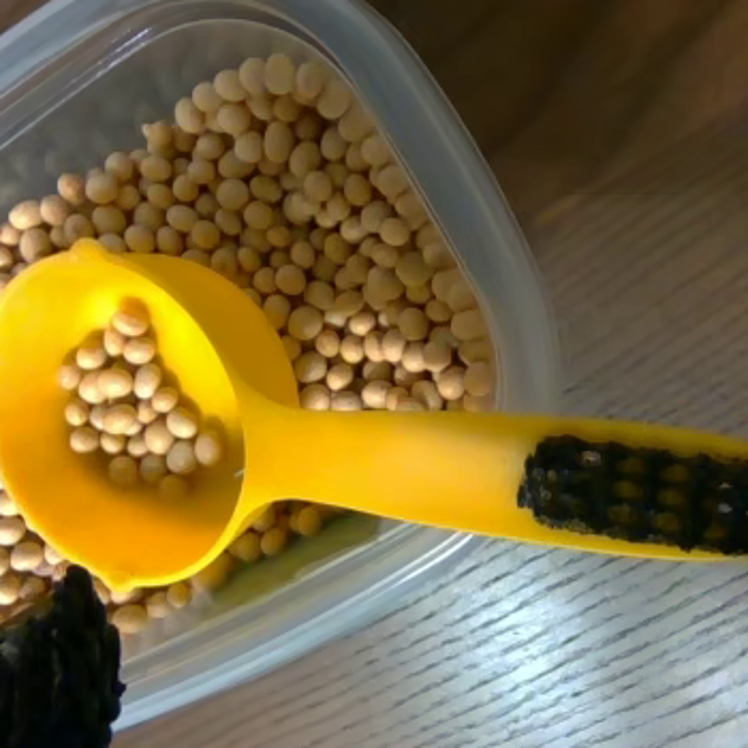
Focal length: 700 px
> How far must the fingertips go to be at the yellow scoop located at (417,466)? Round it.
~0.03 metres
